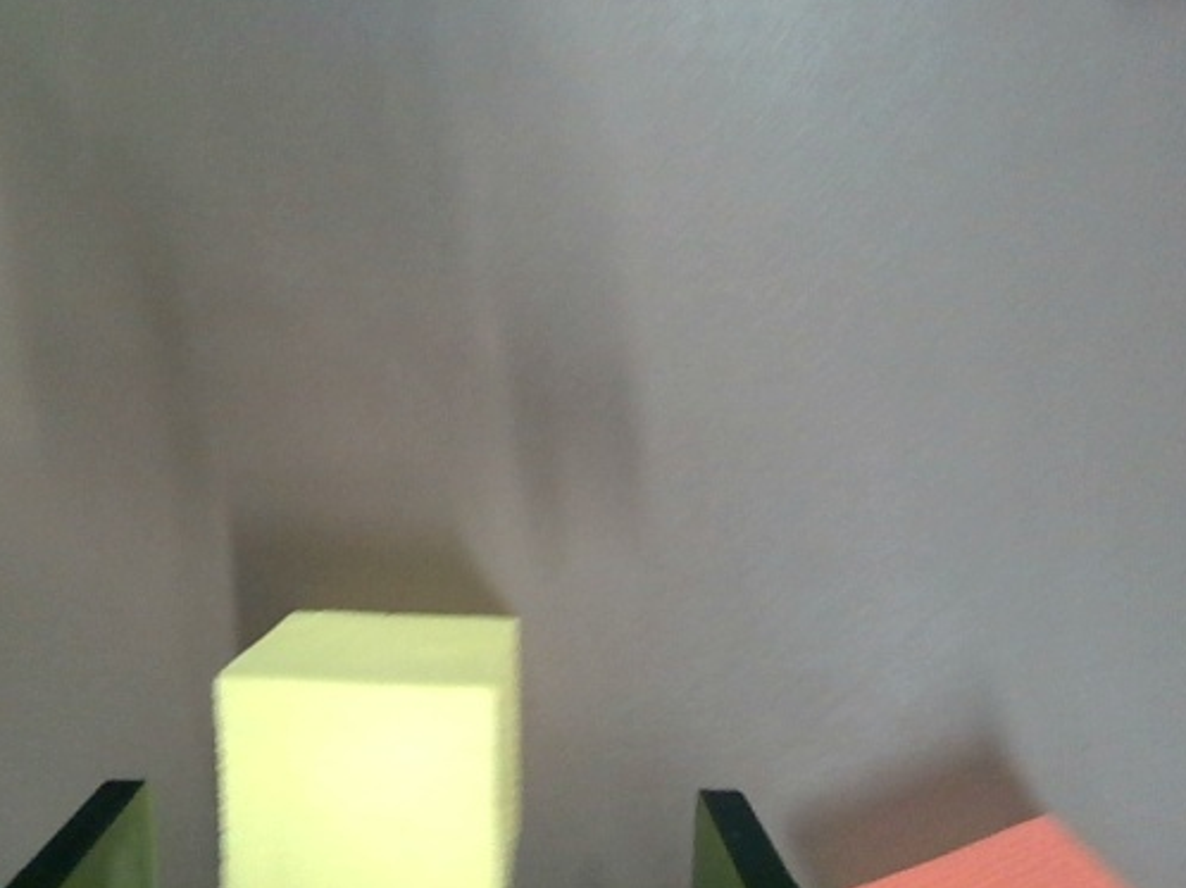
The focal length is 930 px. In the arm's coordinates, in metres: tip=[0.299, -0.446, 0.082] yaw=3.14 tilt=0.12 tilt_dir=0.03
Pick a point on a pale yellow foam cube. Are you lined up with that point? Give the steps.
Pale yellow foam cube: pixel (367, 727)
Going straight down, the gripper lands at: (453, 765)
Offset right in the image ≈ -0.018 m
Offset up in the image ≈ 0.008 m
Image right, in the arm's axes = (cos(yaw), sin(yaw)) = (cos(3.14), sin(3.14)) = (-1.000, 0.002)
Image up, in the arm's axes = (-sin(yaw), cos(yaw)) = (-0.002, -1.000)
Move = offset right × image right + offset up × image up = -0.018 × (-1.000, 0.002) + 0.008 × (-0.002, -1.000) = (0.018, -0.008) m
New position = tip + move = (0.299, -0.446) + (0.018, -0.008) = (0.317, -0.454) m
Length of the move = √(0.018² + (-0.008)²) = 0.01970 m
Lined up (within 0.02 m)? 0.01970 < 0.02, so yes
